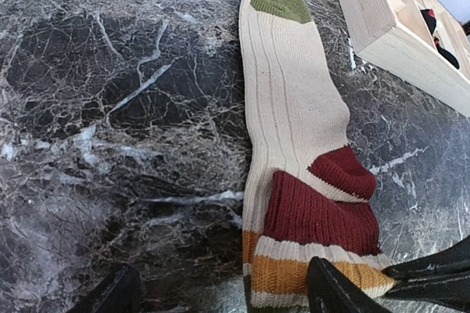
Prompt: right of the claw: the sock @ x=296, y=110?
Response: Yes.

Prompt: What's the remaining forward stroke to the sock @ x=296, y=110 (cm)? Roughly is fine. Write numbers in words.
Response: Nine centimetres.

